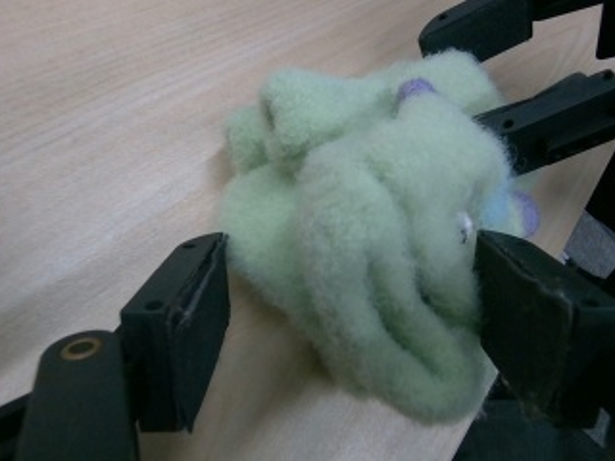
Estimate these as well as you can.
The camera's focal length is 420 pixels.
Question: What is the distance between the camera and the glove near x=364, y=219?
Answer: 3.5 in.

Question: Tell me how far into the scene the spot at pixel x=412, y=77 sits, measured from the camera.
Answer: 5.1 in.

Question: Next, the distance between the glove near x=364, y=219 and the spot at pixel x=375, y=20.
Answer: 5.4 in.

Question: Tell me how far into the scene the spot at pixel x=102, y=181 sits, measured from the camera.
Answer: 4.5 in.

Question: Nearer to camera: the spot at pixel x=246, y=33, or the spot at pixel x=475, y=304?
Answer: The spot at pixel x=475, y=304.

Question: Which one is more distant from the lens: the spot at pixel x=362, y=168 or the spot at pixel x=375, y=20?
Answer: The spot at pixel x=375, y=20.

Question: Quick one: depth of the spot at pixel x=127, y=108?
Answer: 4.9 in.

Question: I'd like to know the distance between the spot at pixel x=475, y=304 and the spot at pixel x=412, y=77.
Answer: 3.0 in.

